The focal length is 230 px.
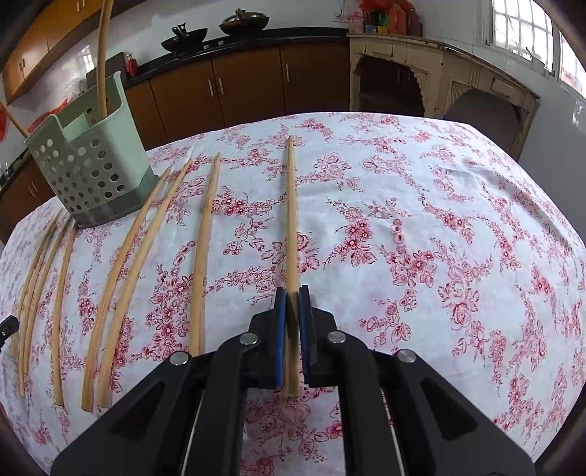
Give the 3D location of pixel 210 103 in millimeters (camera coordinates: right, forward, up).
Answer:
(-461, 1050, 754)

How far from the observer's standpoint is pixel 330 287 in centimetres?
12.9

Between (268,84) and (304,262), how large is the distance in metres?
1.253

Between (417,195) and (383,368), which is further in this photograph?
(417,195)

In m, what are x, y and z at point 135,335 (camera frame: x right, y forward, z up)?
(-0.102, 0.110, -0.063)

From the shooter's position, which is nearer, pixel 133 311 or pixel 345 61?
pixel 133 311

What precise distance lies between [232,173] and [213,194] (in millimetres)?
35

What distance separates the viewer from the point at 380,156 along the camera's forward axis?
0.225 m

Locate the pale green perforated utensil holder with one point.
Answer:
[92,172]

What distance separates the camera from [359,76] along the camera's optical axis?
979 millimetres

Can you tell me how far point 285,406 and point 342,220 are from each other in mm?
127

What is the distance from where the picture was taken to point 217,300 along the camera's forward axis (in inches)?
5.00

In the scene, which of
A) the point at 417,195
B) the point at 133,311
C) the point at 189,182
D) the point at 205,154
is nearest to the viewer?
the point at 133,311

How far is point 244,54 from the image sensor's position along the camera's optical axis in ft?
2.852

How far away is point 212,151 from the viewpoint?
0.251 metres

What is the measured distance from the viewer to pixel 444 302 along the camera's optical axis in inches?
4.49

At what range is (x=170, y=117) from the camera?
1037mm

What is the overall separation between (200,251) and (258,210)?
56 millimetres
